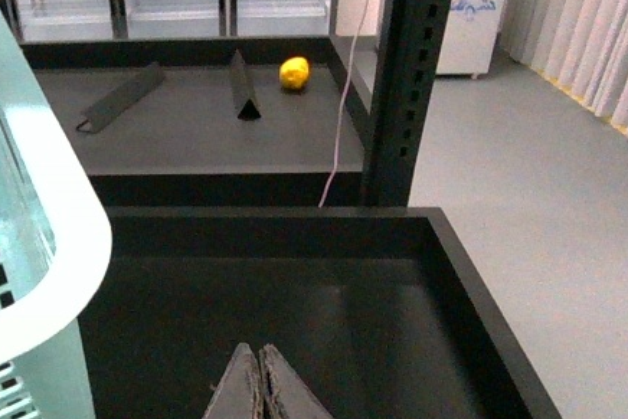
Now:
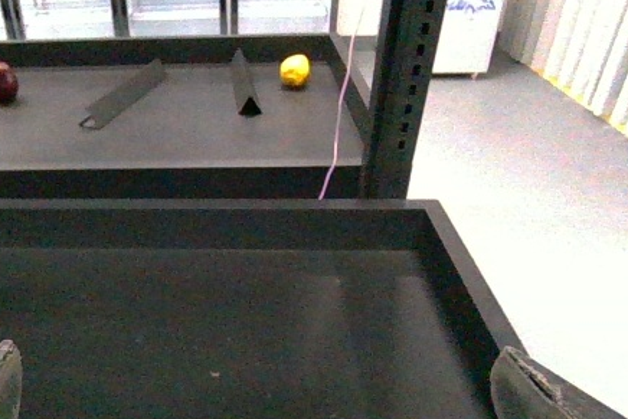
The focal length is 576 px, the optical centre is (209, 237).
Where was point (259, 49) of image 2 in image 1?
[259, 51]
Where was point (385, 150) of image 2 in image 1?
[386, 156]
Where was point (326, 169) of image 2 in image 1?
[326, 175]
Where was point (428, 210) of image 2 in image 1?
[430, 218]
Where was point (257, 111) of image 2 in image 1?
[256, 115]
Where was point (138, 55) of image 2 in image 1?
[137, 57]
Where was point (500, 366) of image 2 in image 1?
on the gripper
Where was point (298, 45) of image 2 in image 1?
[298, 47]
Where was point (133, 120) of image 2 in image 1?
[130, 123]
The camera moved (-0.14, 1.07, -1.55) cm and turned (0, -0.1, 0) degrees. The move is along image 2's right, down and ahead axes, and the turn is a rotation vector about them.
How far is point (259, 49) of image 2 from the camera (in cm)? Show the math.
Match in image 1: (259, 51)
Lens distortion: small
Corrected for the turn = (259, 51) rotated by (0, 0.1, 0) degrees = (260, 51)
Parallax in y = 51 - 49 = 2 px, too small to triangulate
Depth ≈ 146.9 cm
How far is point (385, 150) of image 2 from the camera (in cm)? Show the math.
Match in image 1: (386, 156)
Lens distortion: small
Corrected for the turn = (386, 156) rotated by (0, 0.1, 0) degrees = (387, 156)
Parallax in y = 156 - 150 = 6 px, too small to triangulate
Depth ≈ 77.1 cm
